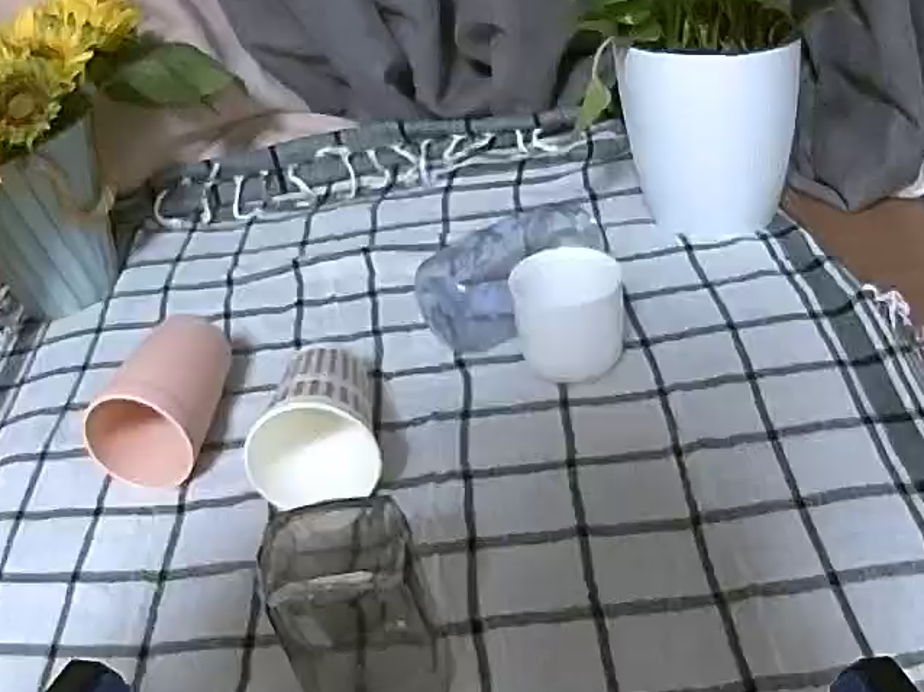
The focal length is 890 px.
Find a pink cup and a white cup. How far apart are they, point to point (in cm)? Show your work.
Pink cup: pixel (147, 424), depth ~ 53.0 cm
White cup: pixel (565, 288), depth ~ 53.7 cm
Offset in the image plane ~ 27.2 cm
Depth offset = 53.7 - 53.0 = 0.7 cm
Total distance = sqrt(offset in the image plane**2 + depth offset**2) = sqrt(27.2**2 + 0.7**2) = 27.2 cm
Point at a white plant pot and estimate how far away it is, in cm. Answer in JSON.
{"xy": [710, 125], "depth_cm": 59.3}
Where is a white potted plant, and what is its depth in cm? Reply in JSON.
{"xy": [701, 39], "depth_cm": 59.5}
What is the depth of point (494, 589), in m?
0.44
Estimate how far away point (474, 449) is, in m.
0.52
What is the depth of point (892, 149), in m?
0.65
